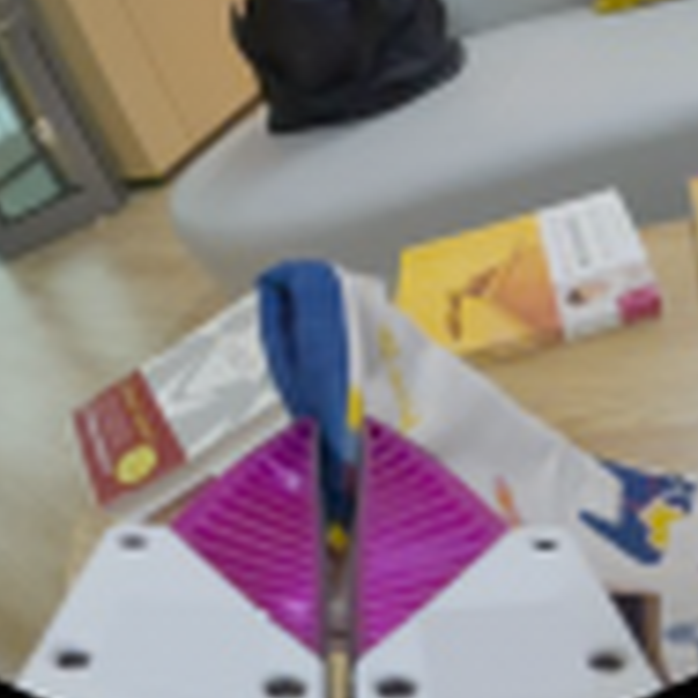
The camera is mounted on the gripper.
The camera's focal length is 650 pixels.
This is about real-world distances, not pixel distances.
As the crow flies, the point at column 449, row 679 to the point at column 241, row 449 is 0.4m.
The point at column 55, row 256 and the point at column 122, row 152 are 0.5m apart.
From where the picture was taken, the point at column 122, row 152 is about 2.5m away.
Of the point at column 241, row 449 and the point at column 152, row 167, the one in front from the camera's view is the point at column 241, row 449.
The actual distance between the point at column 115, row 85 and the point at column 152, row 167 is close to 0.4m.
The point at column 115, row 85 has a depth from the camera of 2.2m.
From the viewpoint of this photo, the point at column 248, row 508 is 0.1m away.
